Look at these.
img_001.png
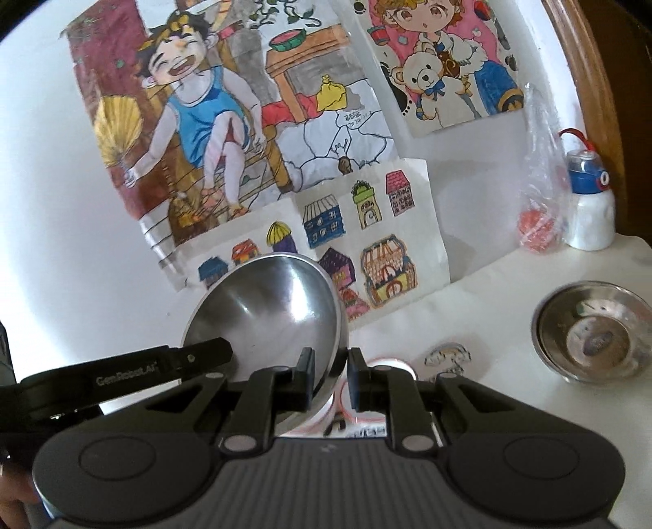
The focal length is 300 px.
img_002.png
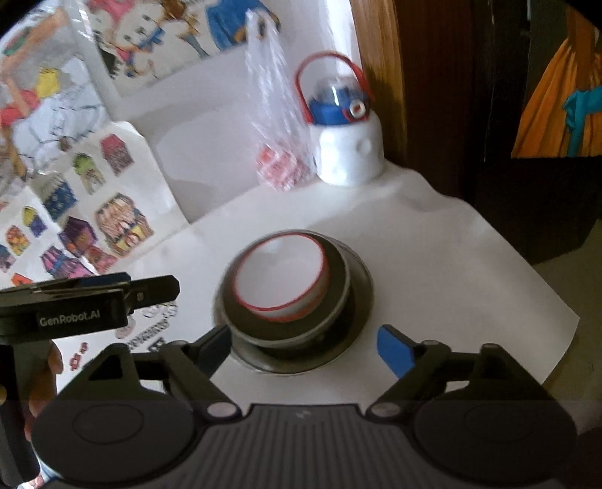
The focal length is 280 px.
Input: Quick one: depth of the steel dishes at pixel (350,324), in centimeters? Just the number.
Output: 24.6
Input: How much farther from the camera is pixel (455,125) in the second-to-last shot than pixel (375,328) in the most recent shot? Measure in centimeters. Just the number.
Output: 11.5
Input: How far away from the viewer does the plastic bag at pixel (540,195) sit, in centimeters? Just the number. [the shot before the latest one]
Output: 36.4
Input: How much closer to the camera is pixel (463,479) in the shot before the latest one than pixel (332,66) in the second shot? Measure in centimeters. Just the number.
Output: 30.5
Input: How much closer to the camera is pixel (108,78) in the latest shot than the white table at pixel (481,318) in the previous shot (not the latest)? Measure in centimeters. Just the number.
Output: 14.4
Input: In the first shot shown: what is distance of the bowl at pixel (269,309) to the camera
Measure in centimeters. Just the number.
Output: 19.9
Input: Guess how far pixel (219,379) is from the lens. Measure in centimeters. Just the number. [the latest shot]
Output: 27.4
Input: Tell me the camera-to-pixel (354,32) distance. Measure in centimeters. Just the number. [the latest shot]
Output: 32.0
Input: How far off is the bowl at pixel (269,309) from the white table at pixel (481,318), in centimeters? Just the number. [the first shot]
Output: 32.2
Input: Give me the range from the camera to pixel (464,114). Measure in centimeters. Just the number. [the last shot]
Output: 42.9
